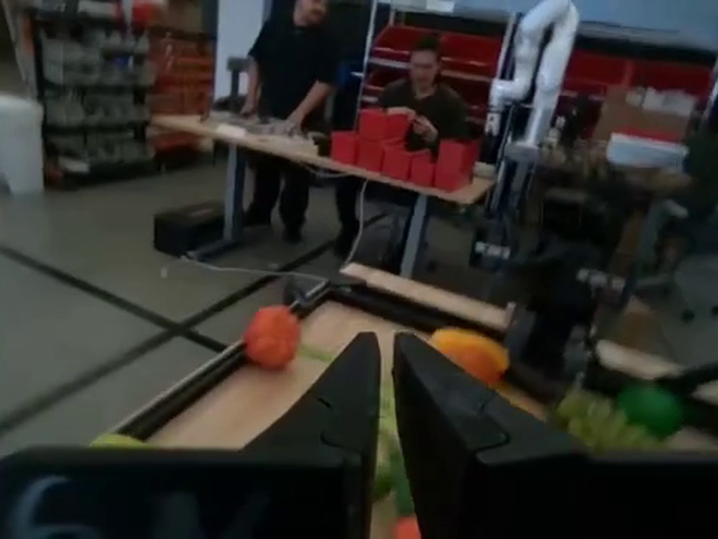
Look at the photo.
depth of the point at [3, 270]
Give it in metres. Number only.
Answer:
2.45
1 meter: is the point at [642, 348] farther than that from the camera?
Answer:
yes
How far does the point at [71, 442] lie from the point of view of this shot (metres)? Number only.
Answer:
1.54
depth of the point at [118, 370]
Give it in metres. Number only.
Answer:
1.90
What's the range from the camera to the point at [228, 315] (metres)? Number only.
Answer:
2.42
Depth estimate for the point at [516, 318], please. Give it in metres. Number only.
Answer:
0.83
